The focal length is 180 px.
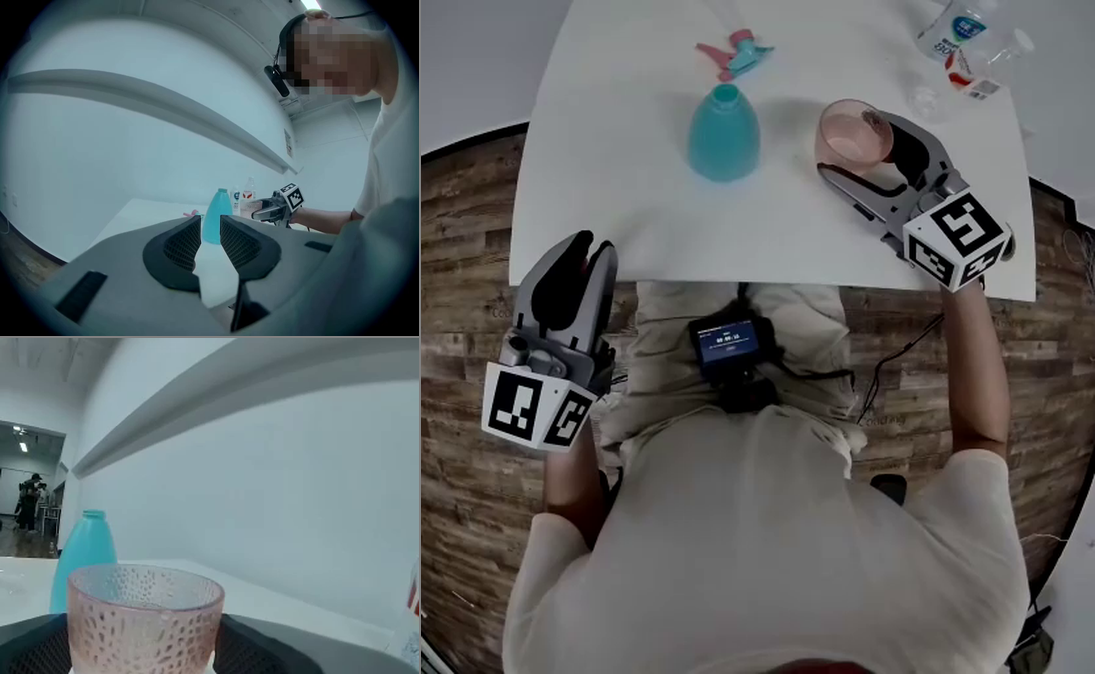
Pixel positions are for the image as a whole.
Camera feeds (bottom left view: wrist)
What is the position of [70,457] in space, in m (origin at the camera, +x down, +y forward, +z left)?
(-0.948, 2.597, 2.359)

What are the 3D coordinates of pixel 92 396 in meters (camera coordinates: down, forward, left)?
(-1.673, 2.129, 1.554)

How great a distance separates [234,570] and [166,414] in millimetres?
883

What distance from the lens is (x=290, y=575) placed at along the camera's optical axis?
1.642 ft

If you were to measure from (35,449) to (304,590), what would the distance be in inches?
224.23

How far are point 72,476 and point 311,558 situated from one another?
11.211ft

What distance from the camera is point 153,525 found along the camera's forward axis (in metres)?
0.966

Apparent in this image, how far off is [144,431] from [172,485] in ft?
1.868

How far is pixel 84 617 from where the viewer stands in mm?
50

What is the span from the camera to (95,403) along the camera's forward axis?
1819 mm

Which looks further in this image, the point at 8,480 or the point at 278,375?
the point at 8,480

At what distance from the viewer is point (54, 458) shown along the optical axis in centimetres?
374.3

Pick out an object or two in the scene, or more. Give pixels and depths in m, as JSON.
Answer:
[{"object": "cup", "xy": [144, 656], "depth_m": 0.052}]

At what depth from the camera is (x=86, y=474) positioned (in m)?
2.323

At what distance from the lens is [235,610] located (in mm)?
310

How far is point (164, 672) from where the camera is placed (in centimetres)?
5.6

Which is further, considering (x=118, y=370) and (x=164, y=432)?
(x=118, y=370)

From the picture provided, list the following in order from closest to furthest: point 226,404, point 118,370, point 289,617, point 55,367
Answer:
point 289,617, point 226,404, point 118,370, point 55,367
